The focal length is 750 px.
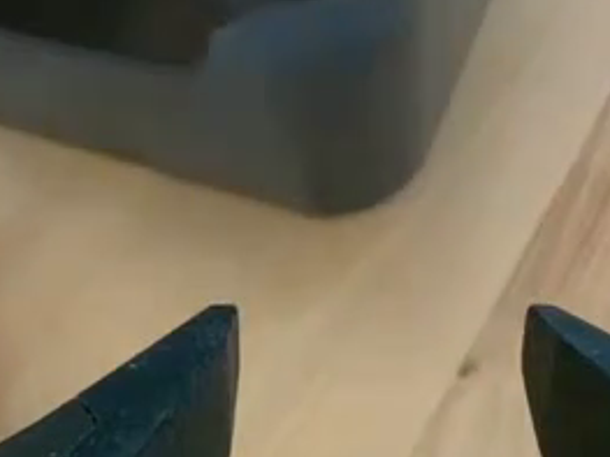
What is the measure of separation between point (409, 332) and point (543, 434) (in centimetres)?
8.3

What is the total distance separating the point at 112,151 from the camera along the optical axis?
220 mm

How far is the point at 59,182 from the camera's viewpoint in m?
0.229

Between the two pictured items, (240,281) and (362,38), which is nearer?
(362,38)

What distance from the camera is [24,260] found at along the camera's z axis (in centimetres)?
21.9

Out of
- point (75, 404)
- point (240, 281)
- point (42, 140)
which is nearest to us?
point (75, 404)

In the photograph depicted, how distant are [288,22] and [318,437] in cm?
9.6

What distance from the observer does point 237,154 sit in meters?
0.184

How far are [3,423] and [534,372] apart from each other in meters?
0.147

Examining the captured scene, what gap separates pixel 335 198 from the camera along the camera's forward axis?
19.1cm

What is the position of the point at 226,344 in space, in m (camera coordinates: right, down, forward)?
(-0.010, 0.014, 0.093)

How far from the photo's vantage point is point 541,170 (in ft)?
0.630

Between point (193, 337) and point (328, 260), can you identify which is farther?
point (328, 260)

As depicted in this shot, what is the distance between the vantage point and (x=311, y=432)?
0.177 metres

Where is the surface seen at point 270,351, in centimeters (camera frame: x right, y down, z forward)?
(-0.9, 3.1, 18.8)

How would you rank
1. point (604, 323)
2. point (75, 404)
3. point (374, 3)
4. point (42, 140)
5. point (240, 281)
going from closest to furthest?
point (75, 404) → point (374, 3) → point (604, 323) → point (240, 281) → point (42, 140)

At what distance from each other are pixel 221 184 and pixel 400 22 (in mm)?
82

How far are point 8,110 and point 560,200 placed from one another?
15.8 cm

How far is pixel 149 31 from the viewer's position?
0.248 meters

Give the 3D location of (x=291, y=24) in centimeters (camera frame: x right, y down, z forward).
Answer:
(-0.3, -3.7, 13.4)

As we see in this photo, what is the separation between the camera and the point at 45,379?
0.200 m
